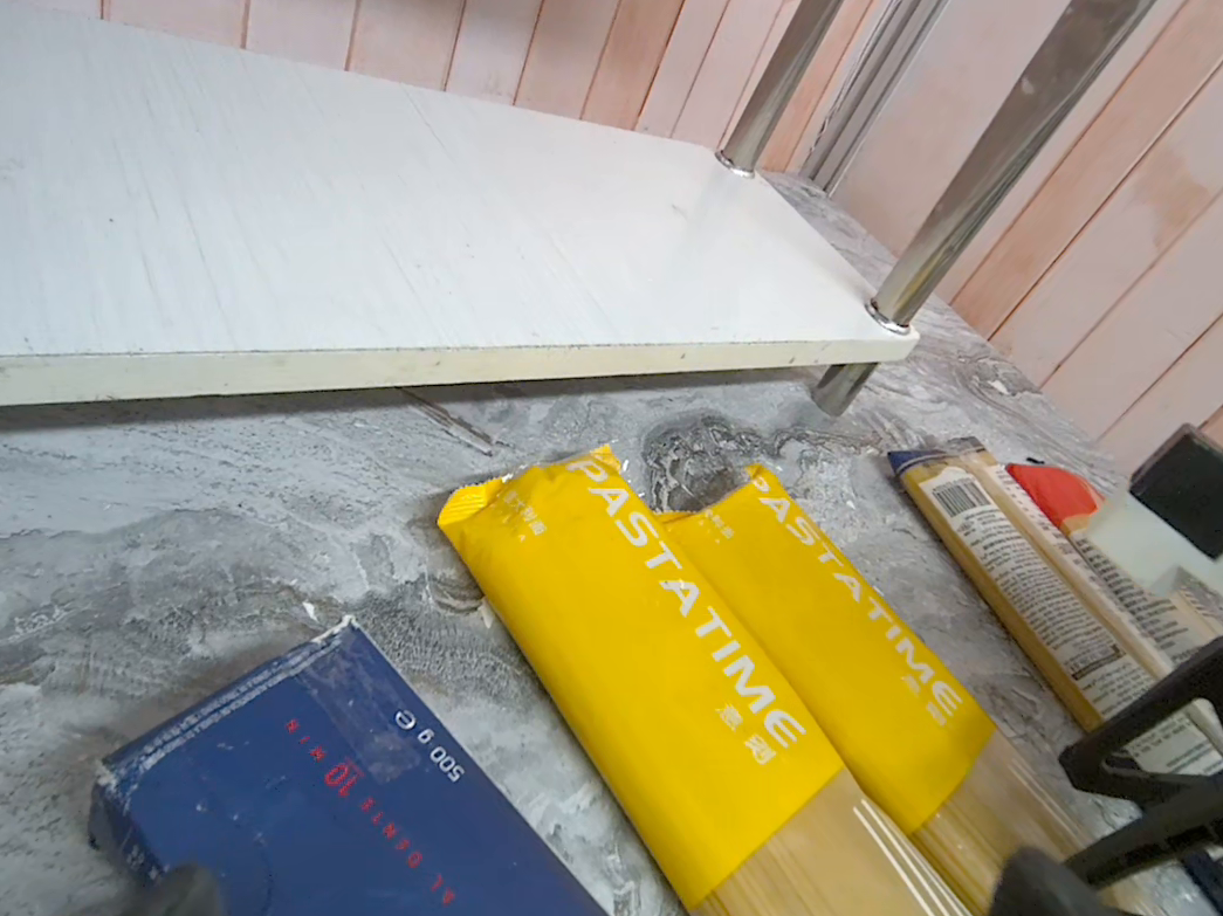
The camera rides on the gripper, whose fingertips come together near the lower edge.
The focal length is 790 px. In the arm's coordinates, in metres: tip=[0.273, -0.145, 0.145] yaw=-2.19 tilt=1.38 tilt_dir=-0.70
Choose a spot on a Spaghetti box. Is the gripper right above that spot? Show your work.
Spaghetti box: at (379, 869)
Spot straight below the gripper: below the image
Error right in the image ≈ -0.015 m
Error up in the image ≈ 0.043 m
Image right, in the arm's axes = (cos(yaw), sin(yaw)) = (cos(-2.19), sin(-2.19)) = (-0.580, -0.814)
Image up, in the arm's axes = (-sin(yaw), cos(yaw)) = (0.814, -0.580)
Move = error right × image right + error up × image up = -0.015 × (-0.580, -0.814) + 0.043 × (0.814, -0.580) = (0.044, -0.013) m
New position = tip + move = (0.273, -0.145) + (0.044, -0.013) = (0.317, -0.158) m
Distance to move = √(0.044² + (-0.013)²) = 0.046 m
Lined up (within 0.02 m)? 0.046 ≥ 0.02, so no
